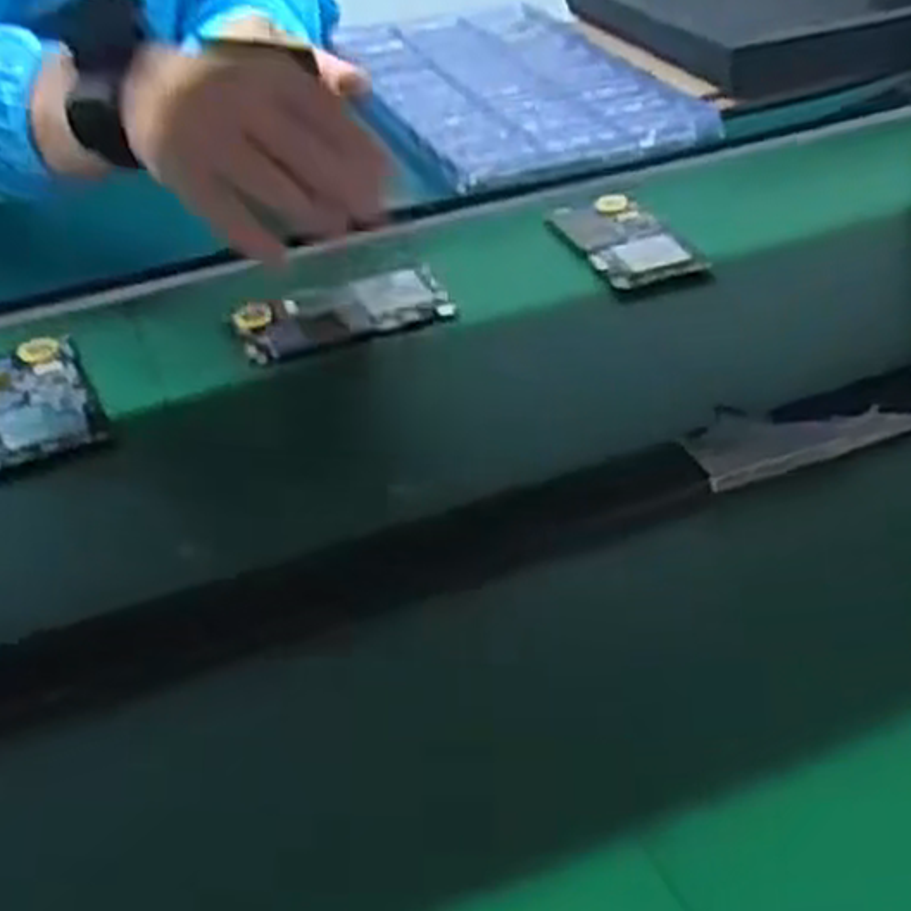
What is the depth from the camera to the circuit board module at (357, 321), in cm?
78.1
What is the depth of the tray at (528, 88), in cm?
107.3
